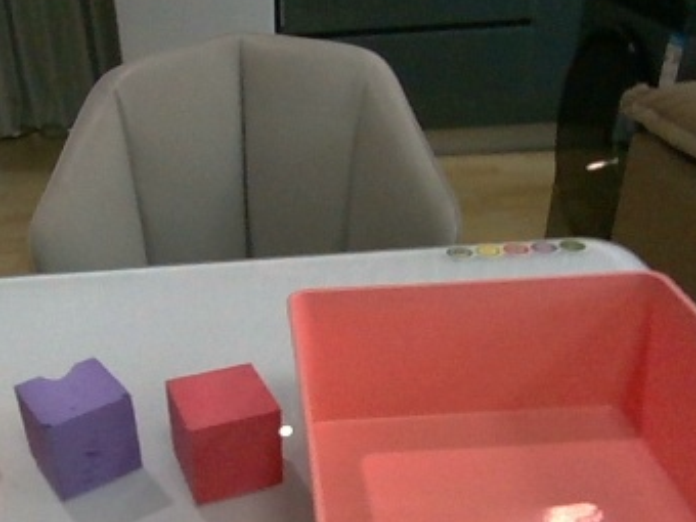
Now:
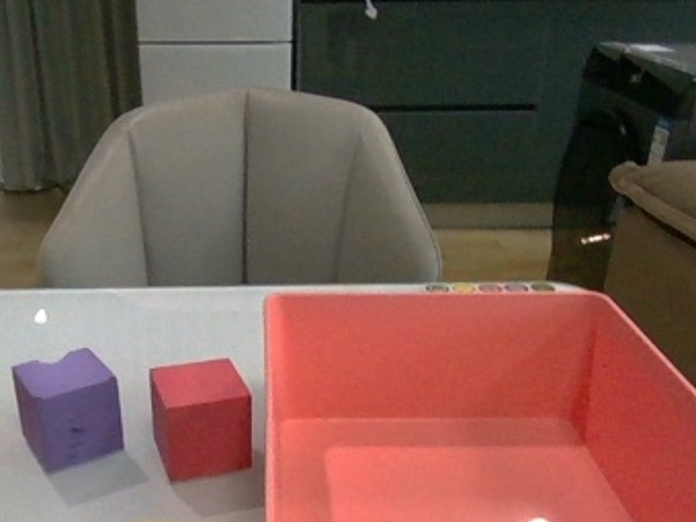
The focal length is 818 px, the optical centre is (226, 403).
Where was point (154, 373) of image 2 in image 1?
[170, 386]
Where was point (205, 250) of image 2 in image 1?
[205, 216]
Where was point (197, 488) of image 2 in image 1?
[226, 509]
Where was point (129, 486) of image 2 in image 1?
[153, 511]
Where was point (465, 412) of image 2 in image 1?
[507, 404]
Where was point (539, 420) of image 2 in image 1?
[587, 409]
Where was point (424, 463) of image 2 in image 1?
[469, 468]
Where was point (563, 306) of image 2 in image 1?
[614, 287]
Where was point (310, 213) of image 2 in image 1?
[315, 171]
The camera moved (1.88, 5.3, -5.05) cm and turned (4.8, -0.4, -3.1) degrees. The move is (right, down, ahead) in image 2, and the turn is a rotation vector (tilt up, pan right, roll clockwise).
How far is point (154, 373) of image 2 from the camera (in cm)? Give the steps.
Same point in image 1: (170, 386)
Lens distortion: small
Corrected for the turn = (170, 386) rotated by (-4.8, 0.4, 3.1) degrees = (175, 452)
Shift in y = 452 - 373 = 79 px
Pixels from centre = 452 - 403 = 49 px
Depth = (focal length * move down - pixels from centre * move ahead) / shift = (818 * 5.3 - 49 * (-5.05)) / 79 = (4335.4 - (-247.45)) / 79 = 4582.85 / 79 = 58.0 cm
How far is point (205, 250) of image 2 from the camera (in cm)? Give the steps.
Same point in image 1: (205, 216)
Lens distortion: small
Corrected for the turn = (205, 216) rotated by (-4.8, 0.4, 3.1) degrees = (219, 286)
Shift in y = 286 - 250 = 36 px
Pixels from centre = 286 - 403 = -117 px
Depth = (focal length * move down - pixels from centre * move ahead) / shift = (818 * 5.3 - (-117) * (-5.05)) / 36 = (4335.4 - 590.85) / 36 = 3744.55 / 36 = 104.0 cm
